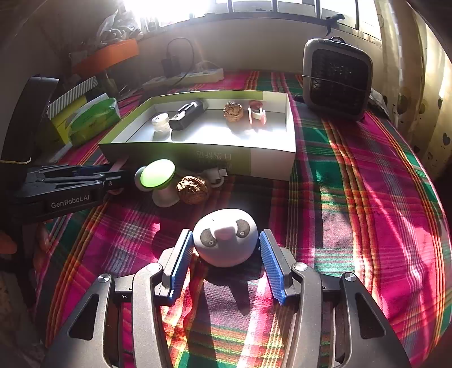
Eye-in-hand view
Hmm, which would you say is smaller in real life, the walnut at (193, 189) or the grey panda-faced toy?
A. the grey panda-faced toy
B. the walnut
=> B.
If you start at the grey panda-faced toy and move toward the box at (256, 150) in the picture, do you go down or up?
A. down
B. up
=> B.
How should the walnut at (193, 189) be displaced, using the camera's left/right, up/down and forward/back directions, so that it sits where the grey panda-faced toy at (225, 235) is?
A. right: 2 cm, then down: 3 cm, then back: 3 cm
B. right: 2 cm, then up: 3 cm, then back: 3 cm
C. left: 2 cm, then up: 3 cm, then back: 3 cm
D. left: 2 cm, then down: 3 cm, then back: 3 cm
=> A.
